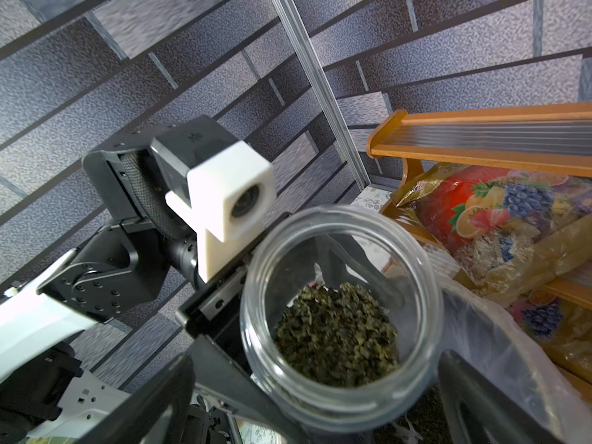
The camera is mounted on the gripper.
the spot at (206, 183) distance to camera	10 cm
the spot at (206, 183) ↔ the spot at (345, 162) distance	83 cm
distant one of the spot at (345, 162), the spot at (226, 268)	the spot at (345, 162)
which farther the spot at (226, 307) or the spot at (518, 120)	the spot at (518, 120)
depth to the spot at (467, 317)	23 cm
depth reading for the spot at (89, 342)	63 cm
